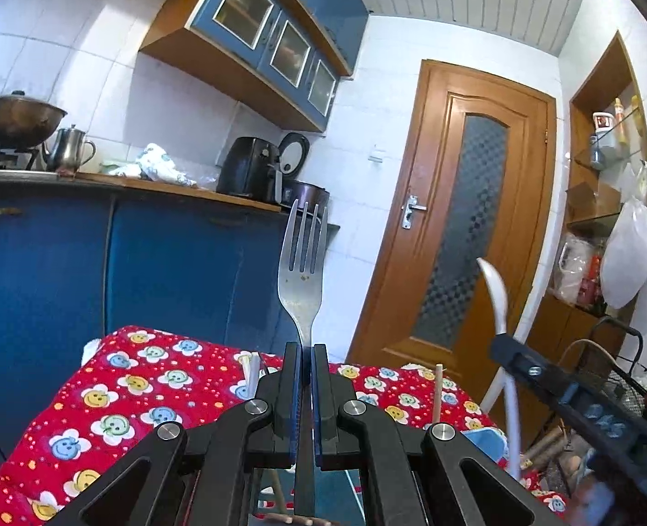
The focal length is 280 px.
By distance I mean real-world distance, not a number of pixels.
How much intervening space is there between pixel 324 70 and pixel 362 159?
572mm

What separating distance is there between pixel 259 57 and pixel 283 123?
2.060 feet

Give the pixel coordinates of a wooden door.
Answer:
(461,220)

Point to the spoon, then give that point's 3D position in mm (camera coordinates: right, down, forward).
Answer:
(496, 291), at (115, 18, 163)

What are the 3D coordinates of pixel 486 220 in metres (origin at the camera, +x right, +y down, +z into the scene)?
(0.850, -0.230, 1.294)

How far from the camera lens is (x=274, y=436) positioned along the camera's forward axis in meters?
0.070

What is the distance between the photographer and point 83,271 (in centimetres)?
41.0

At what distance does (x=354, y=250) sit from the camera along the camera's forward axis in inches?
61.86

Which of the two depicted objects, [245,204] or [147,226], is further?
[245,204]

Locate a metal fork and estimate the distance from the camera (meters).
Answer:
(303,262), 0.145 meters

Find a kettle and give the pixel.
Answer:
(68,148)

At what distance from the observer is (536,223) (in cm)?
118.3

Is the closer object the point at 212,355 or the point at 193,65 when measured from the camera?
the point at 212,355

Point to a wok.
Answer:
[8, 119]

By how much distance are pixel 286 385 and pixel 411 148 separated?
1555 millimetres

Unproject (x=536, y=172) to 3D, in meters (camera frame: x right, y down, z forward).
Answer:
(1.160, -0.503, 1.158)

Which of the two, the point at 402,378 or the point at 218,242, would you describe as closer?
the point at 402,378

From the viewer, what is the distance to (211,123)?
116.3 cm

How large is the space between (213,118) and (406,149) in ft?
3.304

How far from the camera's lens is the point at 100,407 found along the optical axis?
18.2 cm

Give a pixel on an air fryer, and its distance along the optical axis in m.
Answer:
(248, 170), 1.107 m

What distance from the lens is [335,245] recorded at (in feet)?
5.270

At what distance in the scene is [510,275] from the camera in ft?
4.114
